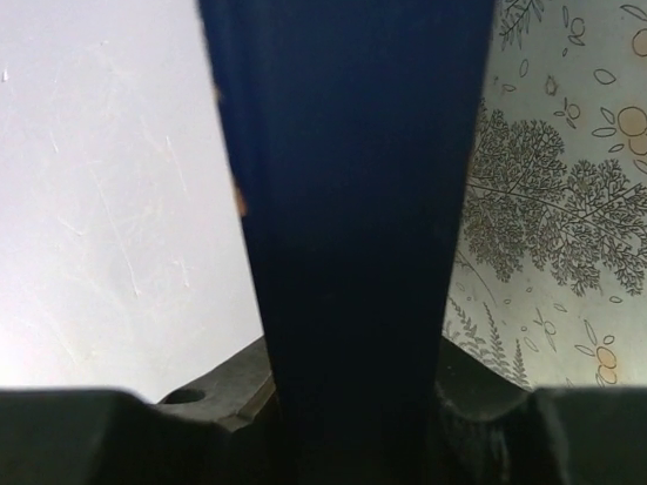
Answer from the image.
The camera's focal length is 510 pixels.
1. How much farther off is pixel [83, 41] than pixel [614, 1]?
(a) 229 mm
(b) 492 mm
(b) 492 mm
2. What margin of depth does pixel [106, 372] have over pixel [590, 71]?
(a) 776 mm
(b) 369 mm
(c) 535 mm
(c) 535 mm
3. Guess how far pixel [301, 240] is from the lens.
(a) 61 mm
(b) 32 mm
(a) 61 mm
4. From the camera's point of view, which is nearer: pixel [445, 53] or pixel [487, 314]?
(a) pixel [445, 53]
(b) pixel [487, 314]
(a) pixel [445, 53]
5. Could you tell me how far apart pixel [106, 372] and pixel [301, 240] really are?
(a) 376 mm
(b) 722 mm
(b) 722 mm
